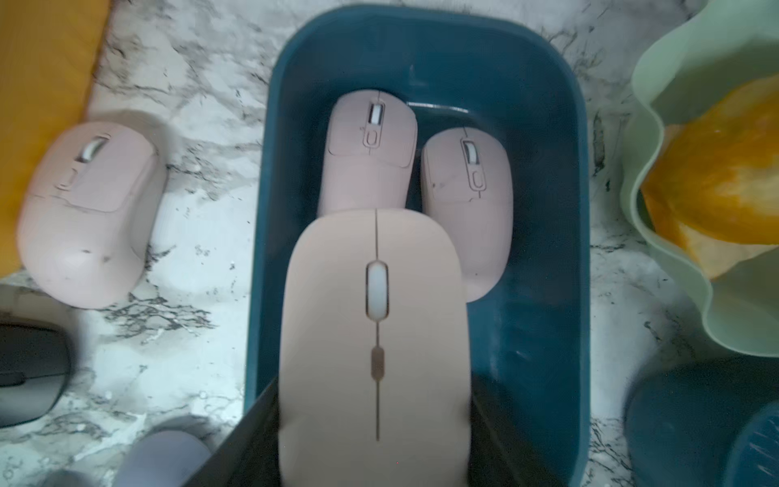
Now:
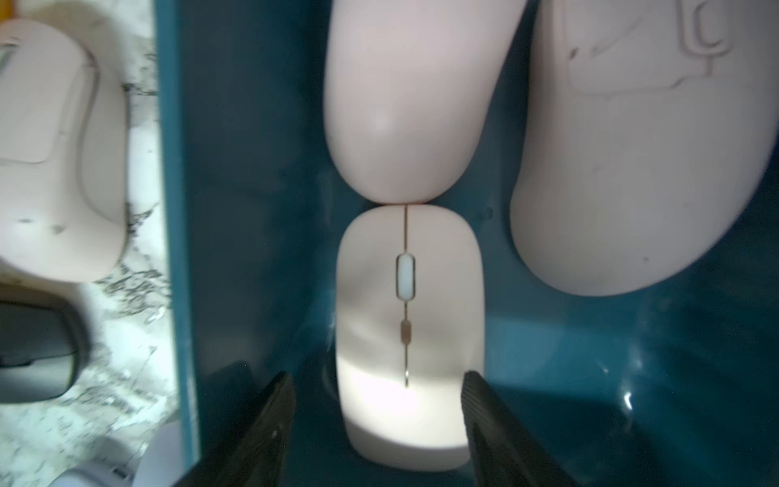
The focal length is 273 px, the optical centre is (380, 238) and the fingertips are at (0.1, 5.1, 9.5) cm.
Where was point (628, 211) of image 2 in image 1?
[461, 252]
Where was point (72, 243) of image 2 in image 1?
[109, 271]
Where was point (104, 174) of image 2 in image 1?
[142, 222]
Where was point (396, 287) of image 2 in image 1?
[366, 305]
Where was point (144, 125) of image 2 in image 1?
[177, 191]
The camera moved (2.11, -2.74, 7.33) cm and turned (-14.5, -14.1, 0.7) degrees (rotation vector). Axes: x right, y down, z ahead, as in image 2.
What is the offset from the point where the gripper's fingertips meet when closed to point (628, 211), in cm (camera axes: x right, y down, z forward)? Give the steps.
In image 1: (461, 252)
Lens distortion: small
Corrected for the turn = (461, 252) rotated by (14.5, 14.1, -0.7) degrees = (544, 178)
Parallax in x = 544 - 628 = -84 px
Pixels from centre = 544 - 380 = 164 px
Depth = (focal length × move right - pixels from centre × move ahead) / parallax = (273 × 2.11 - 164 × 7.33) / (-84) = (576.03 - 1202.12) / (-84) = -626.09 / (-84) = 7.5 cm
Right of the camera = (x - centre x) × depth / focal length = (628 - 380) × 7.5 / 273 = 6.8 cm
Down from the camera = (y - centre y) × depth / focal length = (211 - 238) × 7.5 / 273 = -0.7 cm
Offset = (right, down, depth) - fingertips = (6.8, -0.7, 7.5) - (0.1, 5.1, 9.5) = (6.7, -5.8, -2.0) cm
If I closed now, would that point be between the fingertips? no
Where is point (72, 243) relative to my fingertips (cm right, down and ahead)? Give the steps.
In image 1: (109, 271)
Lens distortion: small
Corrected for the turn = (109, 271) rotated by (14.5, 14.1, -0.7) degrees = (218, 204)
Parallax in x = 218 - 72 = 146 px
Pixels from centre = 218 - 380 = -162 px
Depth = (focal length × move right - pixels from centre × move ahead) / parallax = (273 × 2.11 - (-162) × 7.33) / 146 = (576.03 - (-1187.46)) / 146 = 1763.49 / 146 = 12.1 cm
Right of the camera = (x - centre x) × depth / focal length = (72 - 380) × 12.1 / 273 = -13.7 cm
Down from the camera = (y - centre y) × depth / focal length = (243 - 238) × 12.1 / 273 = 0.2 cm
Offset = (right, down, depth) - fingertips = (-13.7, 0.2, 12.1) - (0.1, 5.1, 9.5) = (-13.8, -4.9, 2.6) cm
If I closed now, would that point be between the fingertips? no
